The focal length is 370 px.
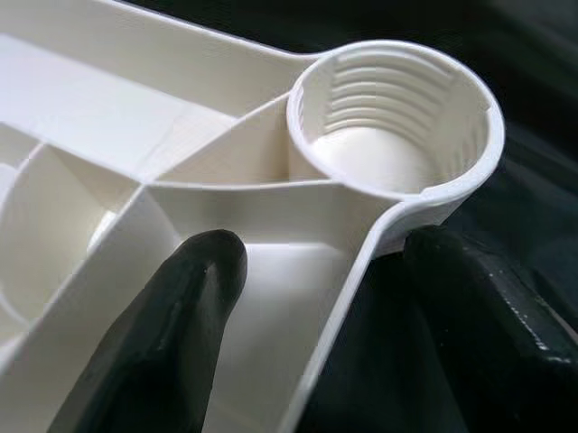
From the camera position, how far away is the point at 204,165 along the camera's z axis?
10.5 centimetres

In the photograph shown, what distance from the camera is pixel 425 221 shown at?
0.311ft

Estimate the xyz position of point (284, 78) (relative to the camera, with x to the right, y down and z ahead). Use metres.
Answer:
(-0.002, -0.042, 0.113)

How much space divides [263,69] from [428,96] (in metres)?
0.05

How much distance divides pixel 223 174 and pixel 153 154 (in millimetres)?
31

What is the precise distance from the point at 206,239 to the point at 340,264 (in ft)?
0.12

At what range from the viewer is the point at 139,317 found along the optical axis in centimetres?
6.1

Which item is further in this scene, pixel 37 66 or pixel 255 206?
pixel 37 66

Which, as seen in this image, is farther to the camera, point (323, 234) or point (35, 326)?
point (323, 234)

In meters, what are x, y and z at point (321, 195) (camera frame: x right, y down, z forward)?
(0.007, -0.005, 0.092)

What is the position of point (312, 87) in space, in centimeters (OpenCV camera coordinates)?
(0.6, -3.7, 10.7)

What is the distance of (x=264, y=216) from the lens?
0.10 metres

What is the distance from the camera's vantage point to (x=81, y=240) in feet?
0.37

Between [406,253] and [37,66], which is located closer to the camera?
[406,253]

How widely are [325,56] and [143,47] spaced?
0.227 ft

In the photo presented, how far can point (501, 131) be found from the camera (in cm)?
9.1

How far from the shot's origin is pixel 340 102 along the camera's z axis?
4.72 inches

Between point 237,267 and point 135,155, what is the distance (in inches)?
2.16

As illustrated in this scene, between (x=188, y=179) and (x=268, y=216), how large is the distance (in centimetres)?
2.7

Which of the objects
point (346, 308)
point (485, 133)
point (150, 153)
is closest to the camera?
point (346, 308)

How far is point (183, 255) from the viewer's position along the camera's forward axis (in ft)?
0.27

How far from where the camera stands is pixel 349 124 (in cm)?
13.4

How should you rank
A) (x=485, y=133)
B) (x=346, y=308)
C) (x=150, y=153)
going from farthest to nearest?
(x=150, y=153) > (x=485, y=133) > (x=346, y=308)
